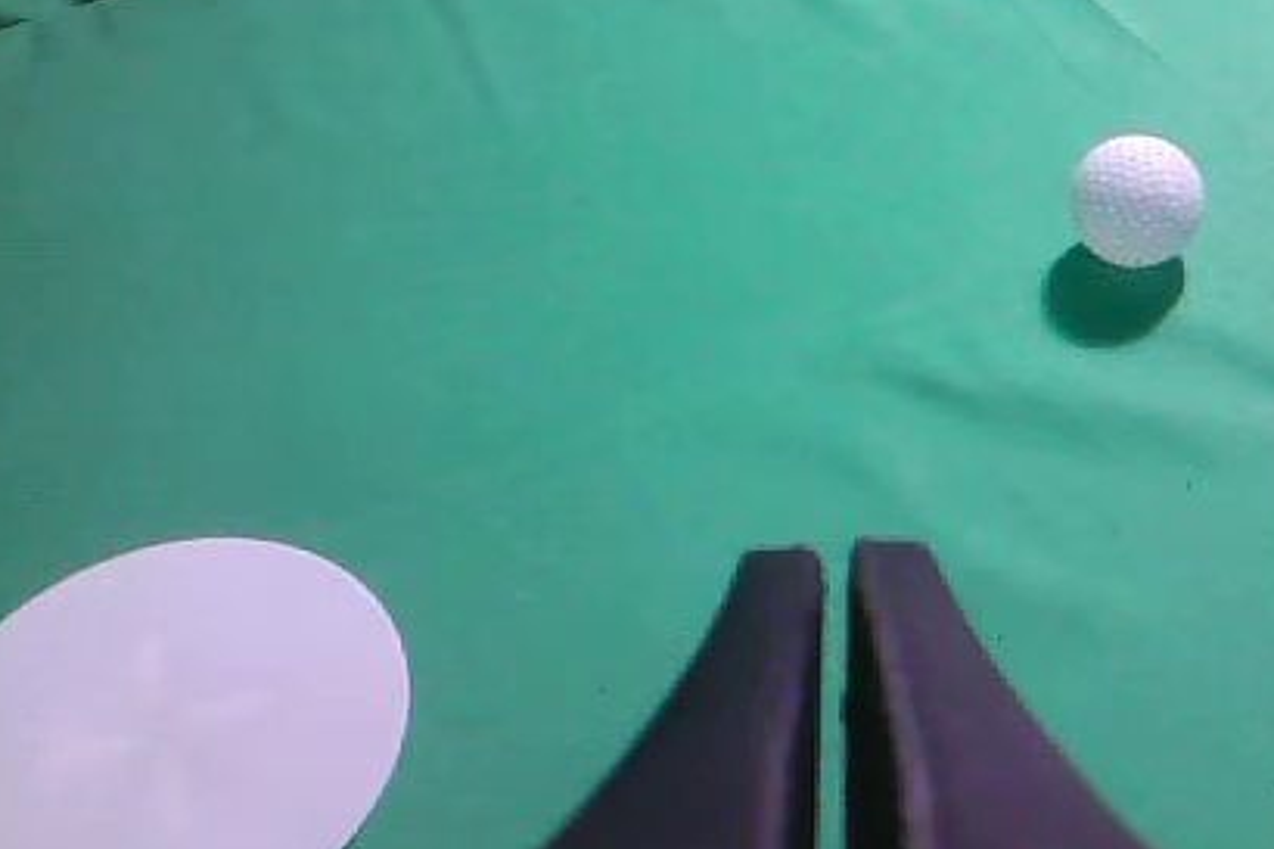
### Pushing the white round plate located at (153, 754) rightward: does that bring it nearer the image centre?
yes

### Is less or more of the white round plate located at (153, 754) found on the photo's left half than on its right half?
more

